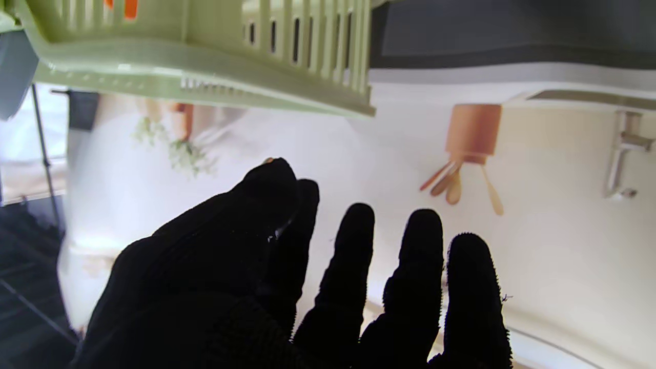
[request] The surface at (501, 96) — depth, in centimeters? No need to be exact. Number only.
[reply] 41
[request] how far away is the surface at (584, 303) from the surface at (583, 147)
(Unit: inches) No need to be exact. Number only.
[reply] 8
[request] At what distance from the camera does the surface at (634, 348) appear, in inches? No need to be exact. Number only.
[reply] 13
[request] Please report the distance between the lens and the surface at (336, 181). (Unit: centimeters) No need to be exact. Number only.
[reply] 57
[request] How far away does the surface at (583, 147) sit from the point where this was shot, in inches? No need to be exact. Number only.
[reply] 14
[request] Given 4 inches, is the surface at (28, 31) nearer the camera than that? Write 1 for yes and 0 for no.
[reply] 0
